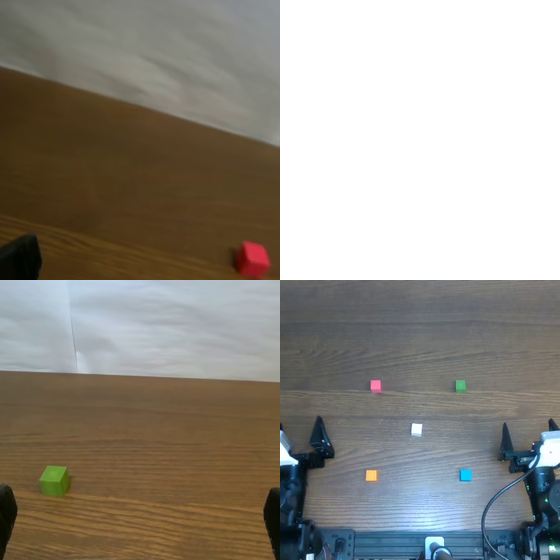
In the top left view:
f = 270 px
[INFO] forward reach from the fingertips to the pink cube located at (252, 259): 0.15 meters
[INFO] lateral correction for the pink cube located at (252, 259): right
